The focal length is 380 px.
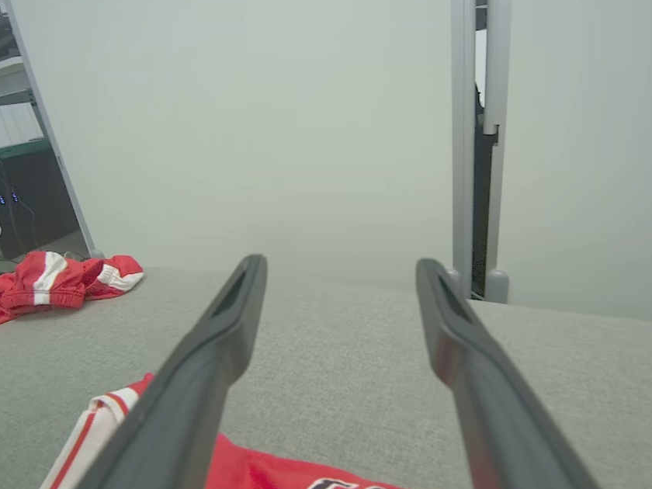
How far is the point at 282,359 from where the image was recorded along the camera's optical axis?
32.9 cm

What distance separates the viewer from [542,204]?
0.609 metres

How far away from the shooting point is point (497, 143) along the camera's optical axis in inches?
24.17

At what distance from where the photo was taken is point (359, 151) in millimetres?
710

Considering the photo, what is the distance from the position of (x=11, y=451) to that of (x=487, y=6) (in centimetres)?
74.4

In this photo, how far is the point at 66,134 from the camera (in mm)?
1021

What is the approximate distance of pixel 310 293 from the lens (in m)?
0.459

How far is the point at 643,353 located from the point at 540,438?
31.6cm

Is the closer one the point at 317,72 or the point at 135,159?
the point at 317,72

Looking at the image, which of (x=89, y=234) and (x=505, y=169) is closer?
(x=505, y=169)

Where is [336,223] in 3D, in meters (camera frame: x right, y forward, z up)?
(0.022, 0.782, 0.043)

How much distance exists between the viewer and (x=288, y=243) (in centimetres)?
85.1

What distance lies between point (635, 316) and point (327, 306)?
554 millimetres

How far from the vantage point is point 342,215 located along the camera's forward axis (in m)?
0.770

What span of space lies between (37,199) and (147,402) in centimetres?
248.9

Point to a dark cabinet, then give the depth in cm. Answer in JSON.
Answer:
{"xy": [28, 206], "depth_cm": 200.9}

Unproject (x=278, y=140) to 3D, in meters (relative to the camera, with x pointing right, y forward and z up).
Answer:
(-0.093, 0.774, 0.204)

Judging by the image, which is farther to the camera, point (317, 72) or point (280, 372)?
point (317, 72)
